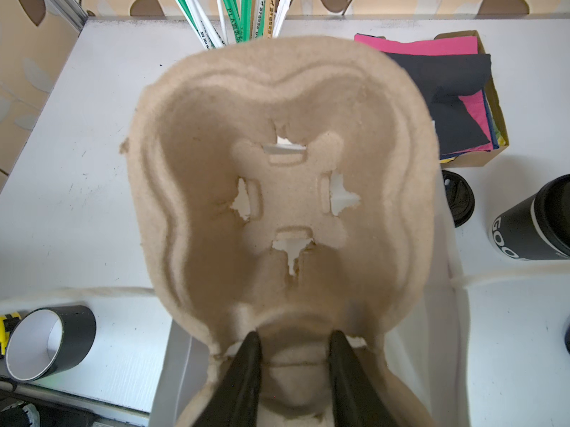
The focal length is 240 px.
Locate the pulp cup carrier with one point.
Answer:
(279,148)

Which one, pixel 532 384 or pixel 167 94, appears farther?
pixel 532 384

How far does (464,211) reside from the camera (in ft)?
1.12

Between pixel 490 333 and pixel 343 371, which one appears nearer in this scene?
pixel 343 371

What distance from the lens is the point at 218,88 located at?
7.2 cm

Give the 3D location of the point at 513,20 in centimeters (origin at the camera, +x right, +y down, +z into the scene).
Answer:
(45.1, -35.6, 43.9)

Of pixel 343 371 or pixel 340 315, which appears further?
pixel 340 315

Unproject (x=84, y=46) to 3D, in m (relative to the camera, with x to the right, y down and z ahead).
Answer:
(-0.478, -0.375, 0.585)

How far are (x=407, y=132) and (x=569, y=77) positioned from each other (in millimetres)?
594

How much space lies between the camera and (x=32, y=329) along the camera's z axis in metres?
0.37

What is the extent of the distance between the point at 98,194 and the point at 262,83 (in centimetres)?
51.6

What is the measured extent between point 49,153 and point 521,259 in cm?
84.0

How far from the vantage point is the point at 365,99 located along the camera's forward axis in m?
0.07

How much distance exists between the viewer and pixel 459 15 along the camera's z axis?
475mm

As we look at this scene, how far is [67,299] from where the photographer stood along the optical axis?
41.1cm

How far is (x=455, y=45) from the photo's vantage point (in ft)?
1.22

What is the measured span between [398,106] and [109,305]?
48.3cm

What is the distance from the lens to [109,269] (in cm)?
41.5
